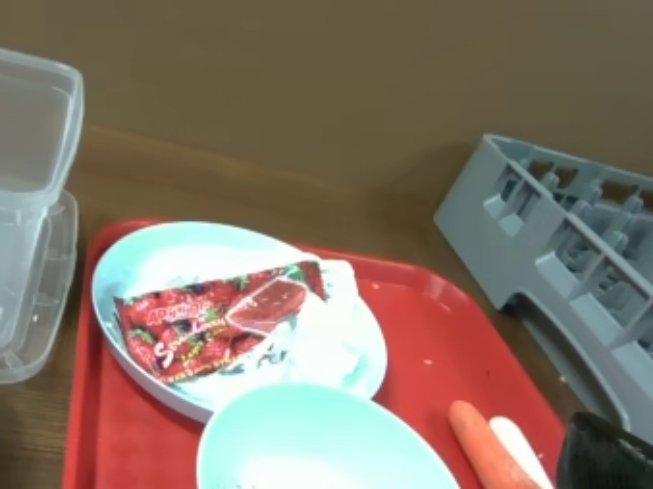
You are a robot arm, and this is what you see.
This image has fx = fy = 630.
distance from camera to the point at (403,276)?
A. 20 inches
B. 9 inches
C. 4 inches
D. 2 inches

A. 20 inches

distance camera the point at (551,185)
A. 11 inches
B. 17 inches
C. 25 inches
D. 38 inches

C. 25 inches

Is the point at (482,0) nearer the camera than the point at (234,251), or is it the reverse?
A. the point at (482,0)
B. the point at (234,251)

B. the point at (234,251)

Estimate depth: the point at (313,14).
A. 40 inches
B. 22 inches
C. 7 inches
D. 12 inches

B. 22 inches

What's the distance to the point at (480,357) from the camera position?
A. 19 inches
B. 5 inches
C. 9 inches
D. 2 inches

A. 19 inches

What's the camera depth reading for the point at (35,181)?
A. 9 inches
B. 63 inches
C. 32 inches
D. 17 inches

D. 17 inches

